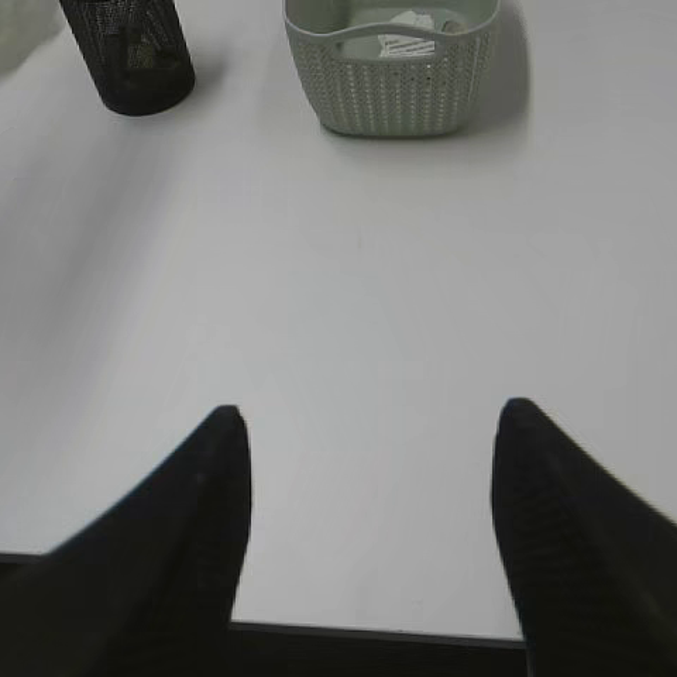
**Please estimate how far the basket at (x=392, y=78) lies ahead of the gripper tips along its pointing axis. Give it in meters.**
0.392

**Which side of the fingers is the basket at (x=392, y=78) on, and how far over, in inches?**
right 0.8

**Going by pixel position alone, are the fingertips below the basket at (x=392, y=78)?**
yes

